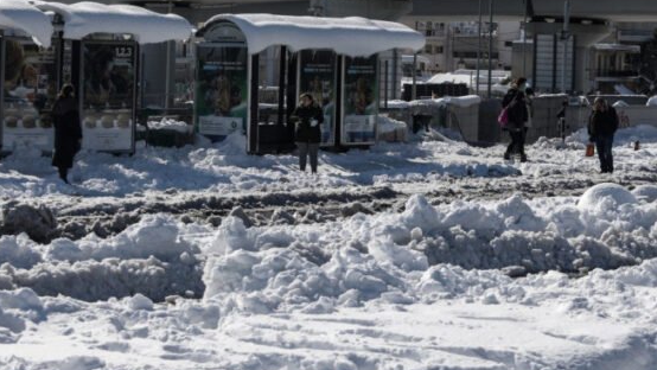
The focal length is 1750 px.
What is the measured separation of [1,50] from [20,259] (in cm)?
1368

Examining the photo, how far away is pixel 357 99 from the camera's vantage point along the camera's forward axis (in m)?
35.1

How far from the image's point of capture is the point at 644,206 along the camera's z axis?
2074 centimetres

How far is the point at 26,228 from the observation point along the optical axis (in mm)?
18175

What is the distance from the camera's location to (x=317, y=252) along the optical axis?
15926mm

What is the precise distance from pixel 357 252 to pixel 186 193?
9169 mm

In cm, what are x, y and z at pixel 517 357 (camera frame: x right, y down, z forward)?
(118, 108, 1089)

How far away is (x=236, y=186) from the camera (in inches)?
1061

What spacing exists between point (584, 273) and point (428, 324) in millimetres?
4957

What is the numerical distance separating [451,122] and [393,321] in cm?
3598

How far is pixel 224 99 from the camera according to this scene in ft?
108

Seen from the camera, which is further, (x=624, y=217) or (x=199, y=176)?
(x=199, y=176)

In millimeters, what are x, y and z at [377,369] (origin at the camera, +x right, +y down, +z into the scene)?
(288, 1080, 10232)

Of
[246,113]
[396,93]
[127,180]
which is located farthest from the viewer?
[396,93]

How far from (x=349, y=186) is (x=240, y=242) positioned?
10.7 m

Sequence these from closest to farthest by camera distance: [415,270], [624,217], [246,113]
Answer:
1. [415,270]
2. [624,217]
3. [246,113]

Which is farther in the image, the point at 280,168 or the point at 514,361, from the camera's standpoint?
the point at 280,168

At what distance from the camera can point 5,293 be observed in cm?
1255

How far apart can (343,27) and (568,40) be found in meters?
42.0

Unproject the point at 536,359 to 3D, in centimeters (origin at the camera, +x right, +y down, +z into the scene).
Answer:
(129, 109, 1086)

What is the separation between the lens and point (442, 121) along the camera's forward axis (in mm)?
48214

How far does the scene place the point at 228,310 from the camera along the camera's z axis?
12.8 meters

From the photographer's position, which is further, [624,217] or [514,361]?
[624,217]
